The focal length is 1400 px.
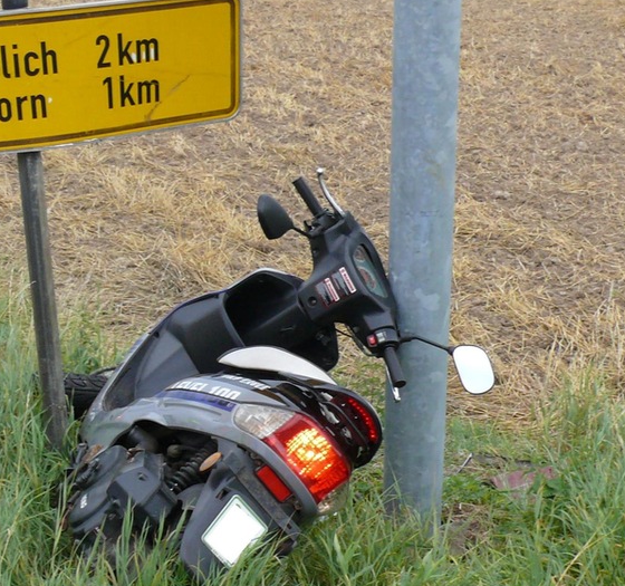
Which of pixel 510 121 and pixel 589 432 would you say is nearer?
pixel 589 432

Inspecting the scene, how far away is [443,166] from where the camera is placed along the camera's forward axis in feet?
12.3

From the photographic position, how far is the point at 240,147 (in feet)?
34.9

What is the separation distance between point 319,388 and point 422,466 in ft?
1.54

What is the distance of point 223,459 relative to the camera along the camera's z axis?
3.40m

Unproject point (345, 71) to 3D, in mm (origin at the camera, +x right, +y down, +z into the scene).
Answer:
(334, -2187, 14122)

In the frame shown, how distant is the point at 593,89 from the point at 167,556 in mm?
10235

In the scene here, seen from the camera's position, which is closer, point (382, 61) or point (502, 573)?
point (502, 573)

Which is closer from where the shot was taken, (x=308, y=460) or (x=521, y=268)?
(x=308, y=460)

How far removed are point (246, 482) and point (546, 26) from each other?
585 inches

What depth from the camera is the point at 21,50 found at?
3.78 m

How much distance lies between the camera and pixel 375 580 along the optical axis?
3.46 m

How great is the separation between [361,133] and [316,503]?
7.91 metres

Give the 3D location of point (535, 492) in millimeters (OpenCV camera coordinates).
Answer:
(663, 595, 4120)

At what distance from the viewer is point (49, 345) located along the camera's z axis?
13.3 ft

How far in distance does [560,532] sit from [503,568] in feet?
1.34

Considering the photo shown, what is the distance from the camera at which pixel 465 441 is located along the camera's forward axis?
483 cm

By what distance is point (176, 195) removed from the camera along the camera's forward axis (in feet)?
29.9

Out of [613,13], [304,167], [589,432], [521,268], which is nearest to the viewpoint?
[589,432]

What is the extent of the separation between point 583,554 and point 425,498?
1.92 ft

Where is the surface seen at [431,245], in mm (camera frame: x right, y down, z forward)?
(322, -129, 3792)

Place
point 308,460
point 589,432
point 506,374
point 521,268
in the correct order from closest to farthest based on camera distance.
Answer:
1. point 308,460
2. point 589,432
3. point 506,374
4. point 521,268

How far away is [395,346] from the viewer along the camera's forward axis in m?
3.69
